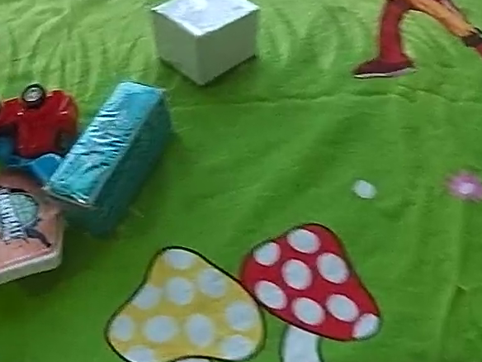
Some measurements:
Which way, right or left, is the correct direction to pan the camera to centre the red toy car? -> left
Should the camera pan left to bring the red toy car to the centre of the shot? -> yes
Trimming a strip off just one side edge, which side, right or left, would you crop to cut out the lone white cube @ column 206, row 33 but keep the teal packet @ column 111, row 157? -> right
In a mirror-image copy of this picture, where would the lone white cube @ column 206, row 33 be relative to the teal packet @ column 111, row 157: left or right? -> left
